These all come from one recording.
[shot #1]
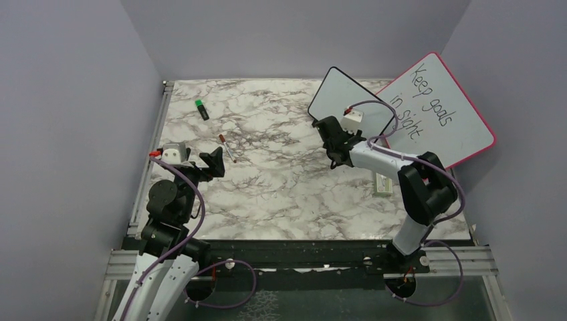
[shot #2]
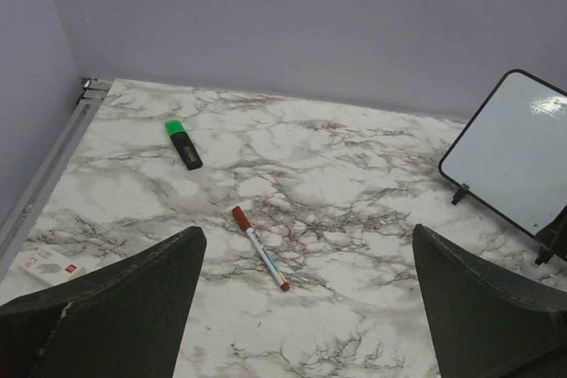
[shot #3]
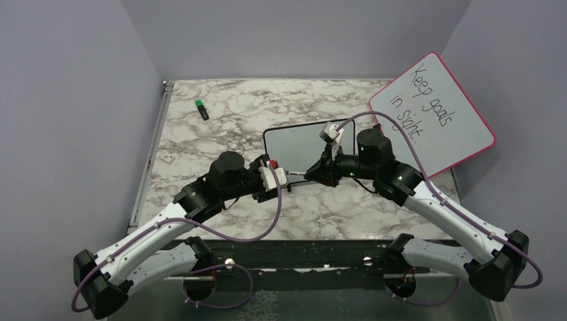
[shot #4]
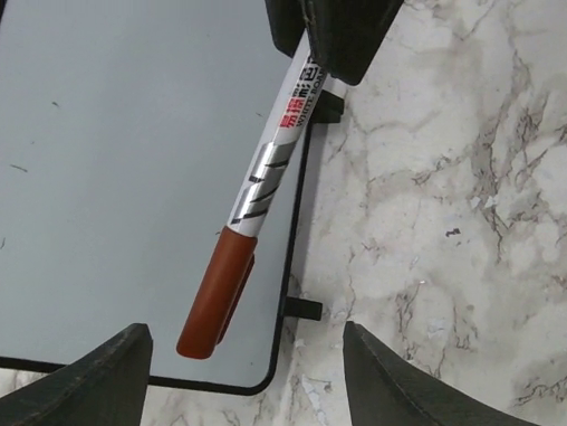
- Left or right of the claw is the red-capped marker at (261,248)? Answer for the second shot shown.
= left
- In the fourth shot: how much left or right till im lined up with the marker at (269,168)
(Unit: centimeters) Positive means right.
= 0.8
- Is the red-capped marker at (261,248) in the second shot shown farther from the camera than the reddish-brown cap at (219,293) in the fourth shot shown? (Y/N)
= Y
